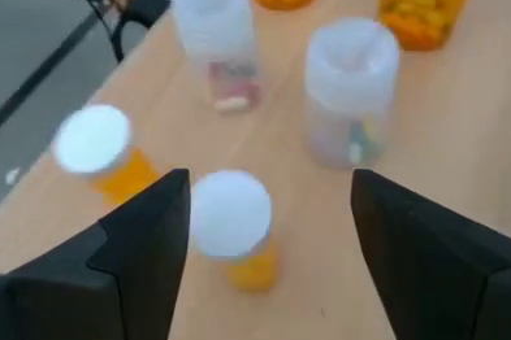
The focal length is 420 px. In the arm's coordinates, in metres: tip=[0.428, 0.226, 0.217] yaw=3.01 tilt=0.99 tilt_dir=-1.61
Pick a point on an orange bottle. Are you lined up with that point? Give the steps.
Orange bottle: at (234, 225)
Where the gripper would land if lowered straight down: (272, 208)
Offset right in the image: about -0.011 m
Offset up in the image: about -0.004 m
Image right, in the arm's axes = (cos(yaw), sin(yaw)) = (cos(3.01), sin(3.01)) = (-0.991, 0.131)
Image up, in the arm's axes = (-sin(yaw), cos(yaw)) = (-0.131, -0.991)
Move = offset right * image right + offset up * image up = -0.011 * (-0.991, 0.131) + (-0.004) * (-0.131, -0.991) = (0.011, 0.003) m
New position = tip + move = (0.428, 0.226) + (0.011, 0.003) = (0.439, 0.229) m
Distance to move = sqrt(0.011^2 + 0.003^2) = 0.011 m
Lined up (within 0.02 m)? 0.011 < 0.02, so yes
